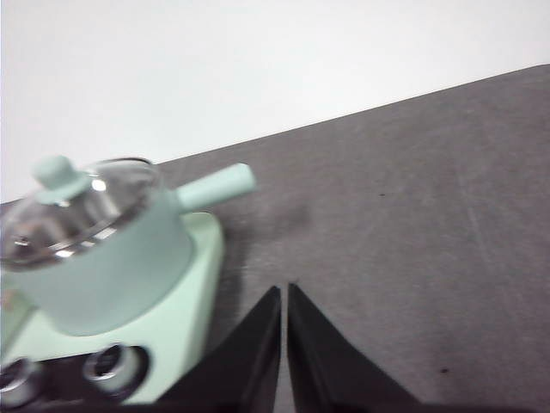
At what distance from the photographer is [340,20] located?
0.658m

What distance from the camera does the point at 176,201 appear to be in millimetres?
373

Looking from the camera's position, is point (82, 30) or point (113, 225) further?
point (82, 30)

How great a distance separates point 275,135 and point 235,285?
39.7 cm

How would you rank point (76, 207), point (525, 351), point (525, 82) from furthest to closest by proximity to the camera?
point (525, 82) > point (76, 207) > point (525, 351)

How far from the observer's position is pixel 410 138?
59.7cm

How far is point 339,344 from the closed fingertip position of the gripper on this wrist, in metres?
0.040

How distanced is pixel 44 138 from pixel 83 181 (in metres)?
0.526

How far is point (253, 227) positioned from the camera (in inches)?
20.08

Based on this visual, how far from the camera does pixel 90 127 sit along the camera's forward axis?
0.755 m

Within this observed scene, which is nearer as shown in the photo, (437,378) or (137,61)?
(437,378)

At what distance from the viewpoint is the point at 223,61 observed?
27.21 inches

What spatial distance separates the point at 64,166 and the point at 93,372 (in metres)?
0.169

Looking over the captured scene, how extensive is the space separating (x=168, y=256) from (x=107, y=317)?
0.227 ft

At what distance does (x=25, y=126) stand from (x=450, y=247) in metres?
0.782

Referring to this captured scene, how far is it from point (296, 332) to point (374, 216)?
384 millimetres

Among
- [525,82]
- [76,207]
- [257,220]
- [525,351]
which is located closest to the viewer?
[525,351]

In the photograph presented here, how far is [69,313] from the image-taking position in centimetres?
32.8

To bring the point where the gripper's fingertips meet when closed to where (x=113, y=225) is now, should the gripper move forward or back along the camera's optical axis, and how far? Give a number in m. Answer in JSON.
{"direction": "forward", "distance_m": 0.186}

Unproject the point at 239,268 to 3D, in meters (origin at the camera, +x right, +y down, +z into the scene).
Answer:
(-0.049, 0.074, 0.448)

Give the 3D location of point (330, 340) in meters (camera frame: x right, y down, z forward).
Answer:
(0.011, 0.030, 0.087)

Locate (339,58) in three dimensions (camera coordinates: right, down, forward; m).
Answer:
(0.101, -0.261, 0.689)

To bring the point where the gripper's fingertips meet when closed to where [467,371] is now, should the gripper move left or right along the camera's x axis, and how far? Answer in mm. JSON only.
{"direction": "right", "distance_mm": 135}

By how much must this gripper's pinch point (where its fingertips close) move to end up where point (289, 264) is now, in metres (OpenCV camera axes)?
(0.007, 0.037, 0.308)

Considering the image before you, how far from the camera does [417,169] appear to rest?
0.525 metres

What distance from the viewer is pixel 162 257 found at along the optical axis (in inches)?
13.73
